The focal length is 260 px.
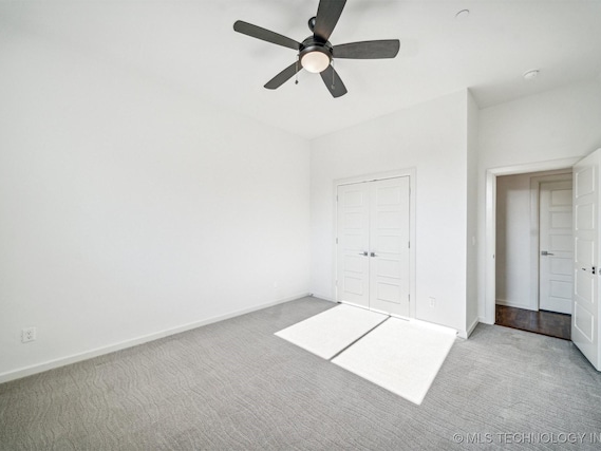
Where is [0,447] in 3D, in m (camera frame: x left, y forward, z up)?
(1.82, 1.64, -1.35)

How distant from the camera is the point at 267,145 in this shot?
14.1 ft

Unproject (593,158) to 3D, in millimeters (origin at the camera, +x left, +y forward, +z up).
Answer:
(-2819, 2409, 640)

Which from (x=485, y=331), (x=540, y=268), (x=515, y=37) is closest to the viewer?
(x=515, y=37)

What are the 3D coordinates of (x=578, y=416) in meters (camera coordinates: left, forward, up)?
(-1.94, 1.75, -1.34)

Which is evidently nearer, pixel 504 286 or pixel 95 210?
pixel 95 210

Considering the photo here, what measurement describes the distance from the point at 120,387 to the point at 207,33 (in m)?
3.11

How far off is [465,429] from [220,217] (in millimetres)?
3338

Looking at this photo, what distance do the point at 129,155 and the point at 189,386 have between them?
2421mm

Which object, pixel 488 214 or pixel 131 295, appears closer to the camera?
pixel 131 295

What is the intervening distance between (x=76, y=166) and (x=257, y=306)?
9.30ft

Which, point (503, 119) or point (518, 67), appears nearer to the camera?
point (518, 67)

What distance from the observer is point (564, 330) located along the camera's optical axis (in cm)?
320

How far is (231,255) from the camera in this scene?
384cm

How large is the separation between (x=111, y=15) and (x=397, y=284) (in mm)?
4192

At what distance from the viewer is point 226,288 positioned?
3774 millimetres

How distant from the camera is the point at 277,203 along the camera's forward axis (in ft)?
14.6

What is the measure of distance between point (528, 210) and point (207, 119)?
16.7ft

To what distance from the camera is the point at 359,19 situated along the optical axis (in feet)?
6.77

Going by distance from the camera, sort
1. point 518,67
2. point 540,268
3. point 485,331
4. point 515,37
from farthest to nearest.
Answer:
point 540,268
point 485,331
point 518,67
point 515,37

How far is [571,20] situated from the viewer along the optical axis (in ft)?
6.58

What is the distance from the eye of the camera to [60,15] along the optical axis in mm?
2169

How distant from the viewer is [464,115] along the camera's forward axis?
10.0ft
